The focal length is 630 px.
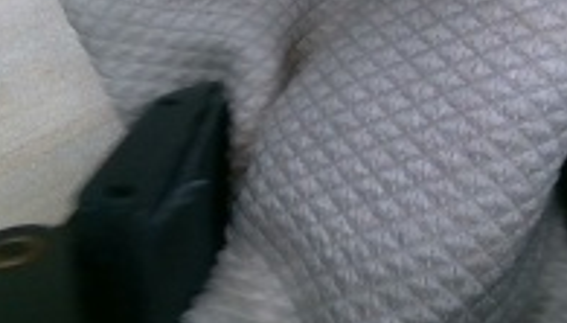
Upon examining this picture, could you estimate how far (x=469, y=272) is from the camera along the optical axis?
0.232ft

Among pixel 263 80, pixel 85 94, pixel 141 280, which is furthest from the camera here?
pixel 85 94

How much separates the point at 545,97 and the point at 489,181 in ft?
0.038

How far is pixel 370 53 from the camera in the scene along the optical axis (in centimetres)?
7.5

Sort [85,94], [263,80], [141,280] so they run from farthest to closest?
1. [85,94]
2. [263,80]
3. [141,280]

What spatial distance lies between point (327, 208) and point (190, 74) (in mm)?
29

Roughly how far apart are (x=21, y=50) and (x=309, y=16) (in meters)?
0.056

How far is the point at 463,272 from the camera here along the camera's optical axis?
71 millimetres

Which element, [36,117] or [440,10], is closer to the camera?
[440,10]

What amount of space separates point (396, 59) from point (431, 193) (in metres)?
0.016

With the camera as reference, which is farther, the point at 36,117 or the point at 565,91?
the point at 36,117

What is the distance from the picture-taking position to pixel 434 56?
72 millimetres

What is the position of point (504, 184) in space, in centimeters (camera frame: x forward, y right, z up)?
(7.0, 2.5, -0.3)

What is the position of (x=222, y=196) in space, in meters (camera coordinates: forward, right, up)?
(0.084, -0.008, -0.004)

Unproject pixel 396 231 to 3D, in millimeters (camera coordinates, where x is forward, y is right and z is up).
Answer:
(72, 13, -8)

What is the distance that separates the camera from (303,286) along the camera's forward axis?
77 mm

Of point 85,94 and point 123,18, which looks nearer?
point 123,18

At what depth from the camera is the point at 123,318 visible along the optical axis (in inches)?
2.67

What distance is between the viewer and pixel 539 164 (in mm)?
71

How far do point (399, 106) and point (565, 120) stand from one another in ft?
0.064

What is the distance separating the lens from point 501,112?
2.71 inches

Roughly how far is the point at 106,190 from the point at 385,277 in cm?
3.2

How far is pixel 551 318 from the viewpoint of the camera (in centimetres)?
8.5
